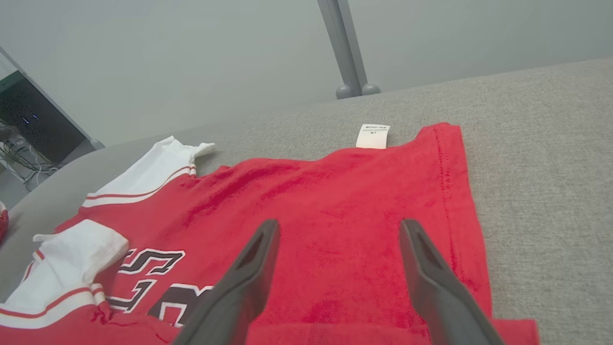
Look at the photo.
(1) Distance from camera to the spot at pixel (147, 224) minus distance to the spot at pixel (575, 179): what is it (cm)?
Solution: The camera's distance to the spot at pixel (147, 224) is greater than its distance to the spot at pixel (575, 179) by 11.9 cm.
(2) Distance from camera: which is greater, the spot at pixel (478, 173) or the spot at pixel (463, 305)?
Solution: When the spot at pixel (478, 173) and the spot at pixel (463, 305) are compared by camera distance, the farther is the spot at pixel (478, 173).
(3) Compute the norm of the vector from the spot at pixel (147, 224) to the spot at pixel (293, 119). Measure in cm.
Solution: distance from the spot at pixel (147, 224) to the spot at pixel (293, 119) is roughly 19.1 cm
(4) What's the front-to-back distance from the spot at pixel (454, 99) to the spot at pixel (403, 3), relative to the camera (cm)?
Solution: Behind the spot at pixel (454, 99), at a greater camera distance, sits the spot at pixel (403, 3), by 24.0 cm.
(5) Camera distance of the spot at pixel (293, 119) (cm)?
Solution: In camera coordinates, the spot at pixel (293, 119) has a depth of 36.5 cm.
